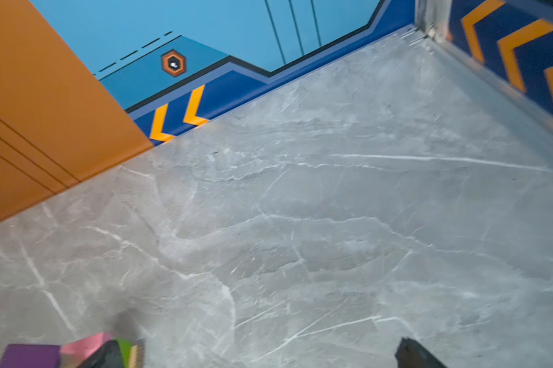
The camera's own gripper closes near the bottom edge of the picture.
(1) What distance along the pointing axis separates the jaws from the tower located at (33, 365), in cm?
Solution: The tower located at (33, 365): 9.7 centimetres.
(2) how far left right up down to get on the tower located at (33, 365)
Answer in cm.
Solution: The offset is 19.7 centimetres left and 14.9 centimetres down.
